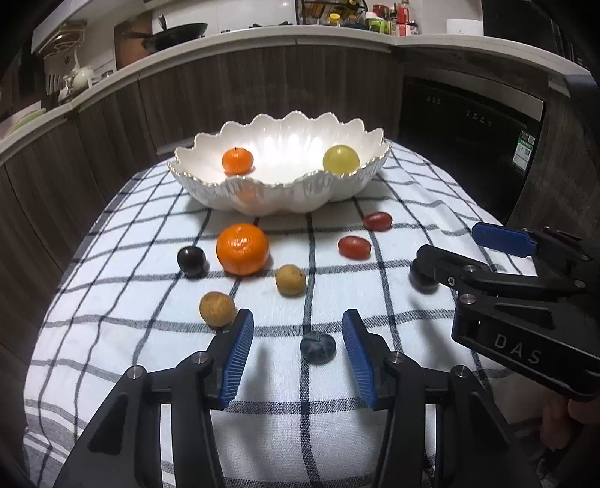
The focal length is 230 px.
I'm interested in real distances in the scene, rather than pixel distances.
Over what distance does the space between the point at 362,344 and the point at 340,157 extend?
0.752 ft

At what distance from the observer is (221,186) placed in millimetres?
180

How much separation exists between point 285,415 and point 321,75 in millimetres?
904

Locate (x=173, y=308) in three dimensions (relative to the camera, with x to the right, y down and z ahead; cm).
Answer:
(-10.1, 4.3, 16.6)

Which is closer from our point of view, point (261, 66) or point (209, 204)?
point (209, 204)

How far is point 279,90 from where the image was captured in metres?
0.664

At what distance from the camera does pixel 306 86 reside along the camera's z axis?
66.0 cm

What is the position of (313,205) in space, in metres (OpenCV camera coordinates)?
(0.015, -0.045, 0.205)

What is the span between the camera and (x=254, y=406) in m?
0.113

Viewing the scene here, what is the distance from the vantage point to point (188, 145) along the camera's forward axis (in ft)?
2.464

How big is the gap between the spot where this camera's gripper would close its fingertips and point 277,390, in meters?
0.048

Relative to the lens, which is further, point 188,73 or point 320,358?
point 188,73

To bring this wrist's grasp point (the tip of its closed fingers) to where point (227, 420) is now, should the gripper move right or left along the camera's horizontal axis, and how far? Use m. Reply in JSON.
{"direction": "left", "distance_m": 0.041}

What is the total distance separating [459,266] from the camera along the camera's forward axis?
0.098 m

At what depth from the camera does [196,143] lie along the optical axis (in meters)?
0.300

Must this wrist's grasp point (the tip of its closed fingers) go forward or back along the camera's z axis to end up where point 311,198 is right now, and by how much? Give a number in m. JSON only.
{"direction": "forward", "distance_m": 0.063}

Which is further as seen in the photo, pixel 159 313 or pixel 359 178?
pixel 359 178

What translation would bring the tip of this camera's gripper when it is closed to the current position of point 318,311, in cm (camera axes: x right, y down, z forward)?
(1.5, 0.5, 3.1)

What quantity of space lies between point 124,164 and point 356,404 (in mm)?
1101

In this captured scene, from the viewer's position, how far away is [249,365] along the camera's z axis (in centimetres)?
13.4

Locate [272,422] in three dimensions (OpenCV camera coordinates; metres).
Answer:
(-0.014, 0.095, 0.106)

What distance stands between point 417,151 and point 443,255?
0.782 metres

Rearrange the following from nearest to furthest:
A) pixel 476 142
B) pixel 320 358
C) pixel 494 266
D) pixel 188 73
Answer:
pixel 320 358 < pixel 494 266 < pixel 476 142 < pixel 188 73

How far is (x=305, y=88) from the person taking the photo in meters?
0.665

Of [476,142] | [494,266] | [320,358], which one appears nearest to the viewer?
[320,358]

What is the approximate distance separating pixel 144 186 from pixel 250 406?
1.313 ft

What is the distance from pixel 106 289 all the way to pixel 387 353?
0.255m
